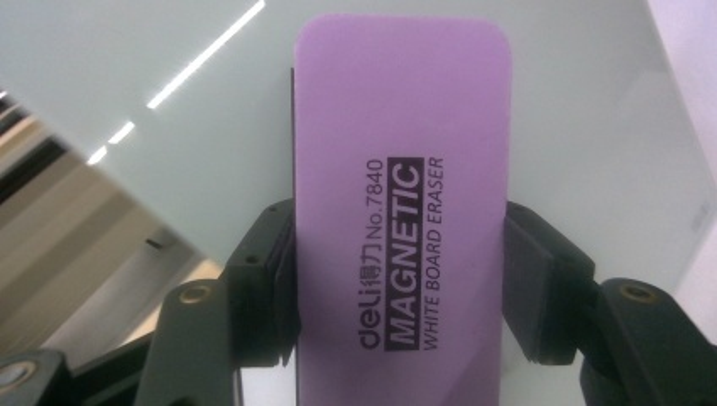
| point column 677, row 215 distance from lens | 21 cm |
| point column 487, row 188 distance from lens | 8 cm |
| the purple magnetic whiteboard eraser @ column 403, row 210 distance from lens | 8 cm |
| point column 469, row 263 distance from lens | 9 cm |
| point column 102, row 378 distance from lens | 6 cm |
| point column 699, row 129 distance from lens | 27 cm |
